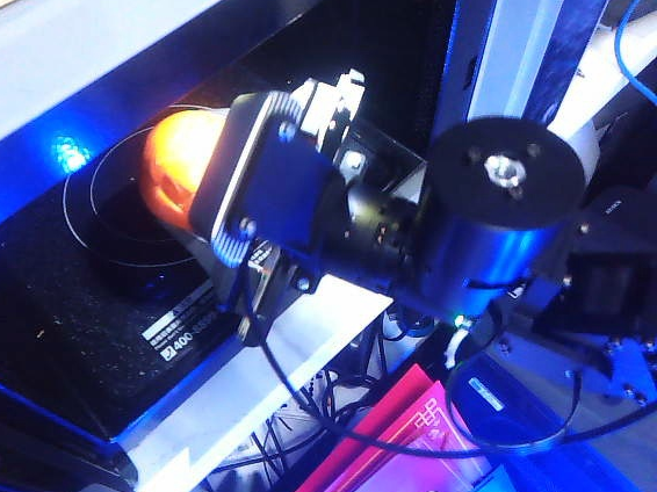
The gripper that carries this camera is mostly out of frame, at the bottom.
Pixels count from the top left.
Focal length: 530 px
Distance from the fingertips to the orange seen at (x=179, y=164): 9.5 inches.
